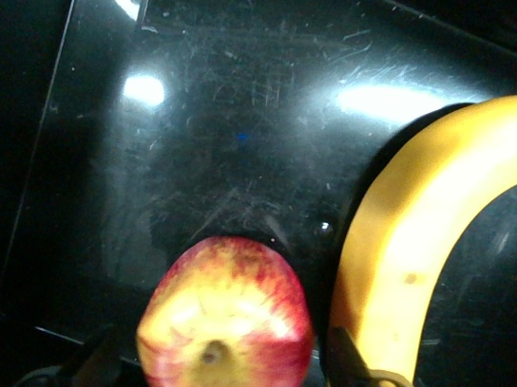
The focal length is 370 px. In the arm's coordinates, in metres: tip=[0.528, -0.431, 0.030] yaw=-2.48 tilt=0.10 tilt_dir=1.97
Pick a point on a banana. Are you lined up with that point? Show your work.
Banana: at (414, 253)
Where the gripper would land: (223, 347)
Gap right in the picture ≈ 0.078 m
Gap up in the picture ≈ 0.047 m
Picture right, in the arm's axes = (cos(yaw), sin(yaw)) = (cos(-2.48), sin(-2.48)) = (-0.789, -0.614)
Picture up, in the arm's axes = (-sin(yaw), cos(yaw)) = (0.614, -0.789)
Move = gap right × picture right + gap up × picture up = 0.078 × (-0.789, -0.614) + 0.047 × (0.614, -0.789) = (-0.033, -0.085) m
Target = tip + move = (0.528, -0.431) + (-0.033, -0.085) = (0.495, -0.516) m
Distance to move = √((-0.033)² + (-0.085)²) = 0.091 m
Lined up (within 0.02 m)? 0.091 ≥ 0.02, so no
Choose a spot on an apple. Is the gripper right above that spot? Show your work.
Apple: at (223, 334)
Where the gripper would land: (223, 347)
Gap right in the picture ≈ 0.003 m
Gap up in the picture ≈ 0.024 m
Picture right, in the arm's axes = (cos(yaw), sin(yaw)) = (cos(-2.48), sin(-2.48)) = (-0.789, -0.614)
Picture up, in the arm's axes = (-sin(yaw), cos(yaw)) = (0.614, -0.789)
Move = gap right × picture right + gap up × picture up = 0.003 × (-0.789, -0.614) + 0.024 × (0.614, -0.789) = (0.012, -0.021) m
Target = tip + move = (0.528, -0.431) + (0.012, -0.021) = (0.540, -0.452) m
Distance to move = √(0.012² + (-0.021)²) = 0.024 m
Lined up (within 0.02 m)? 0.024 ≥ 0.02, so no
